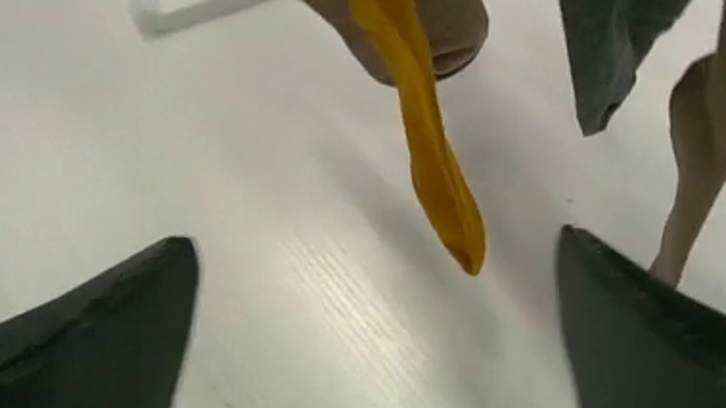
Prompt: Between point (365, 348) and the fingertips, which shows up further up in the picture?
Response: the fingertips

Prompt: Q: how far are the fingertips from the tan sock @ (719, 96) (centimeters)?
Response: 13.7

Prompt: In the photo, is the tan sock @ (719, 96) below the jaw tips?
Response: no

